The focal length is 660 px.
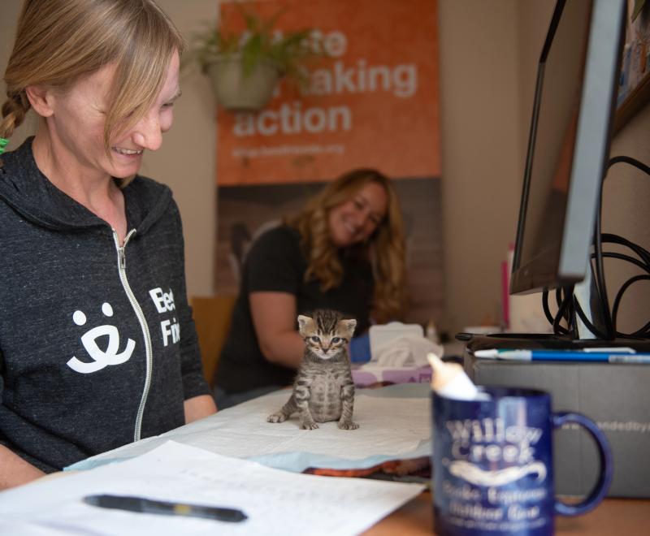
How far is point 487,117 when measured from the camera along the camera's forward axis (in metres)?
3.12

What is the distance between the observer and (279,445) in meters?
0.68

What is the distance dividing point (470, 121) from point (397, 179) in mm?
463

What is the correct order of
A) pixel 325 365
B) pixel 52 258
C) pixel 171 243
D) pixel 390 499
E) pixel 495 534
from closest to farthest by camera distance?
pixel 495 534 → pixel 390 499 → pixel 325 365 → pixel 52 258 → pixel 171 243

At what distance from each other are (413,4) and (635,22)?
7.50 ft

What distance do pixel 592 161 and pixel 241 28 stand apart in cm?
308

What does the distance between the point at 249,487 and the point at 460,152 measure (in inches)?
109

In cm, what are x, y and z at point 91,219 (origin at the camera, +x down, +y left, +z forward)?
(-8, 37, 103)

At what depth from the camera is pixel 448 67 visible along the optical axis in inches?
124

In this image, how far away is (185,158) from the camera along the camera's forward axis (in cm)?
337

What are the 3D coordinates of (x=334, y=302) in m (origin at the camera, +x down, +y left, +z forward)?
(0.12, -0.03, 2.28)

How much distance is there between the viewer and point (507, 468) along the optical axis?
0.43m

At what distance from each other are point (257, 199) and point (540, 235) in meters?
2.63

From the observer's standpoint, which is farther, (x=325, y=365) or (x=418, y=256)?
(x=418, y=256)

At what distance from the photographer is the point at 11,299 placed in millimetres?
940

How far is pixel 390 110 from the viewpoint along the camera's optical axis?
3098mm

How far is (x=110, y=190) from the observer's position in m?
1.20

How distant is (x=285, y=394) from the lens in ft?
3.48

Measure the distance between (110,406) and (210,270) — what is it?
2.30 metres

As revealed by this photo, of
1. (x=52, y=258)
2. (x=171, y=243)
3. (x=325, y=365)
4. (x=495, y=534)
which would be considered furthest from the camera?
(x=171, y=243)

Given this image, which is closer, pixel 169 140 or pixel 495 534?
pixel 495 534

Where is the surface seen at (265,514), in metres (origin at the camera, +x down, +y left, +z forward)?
(0.18, 0.04, 0.49)
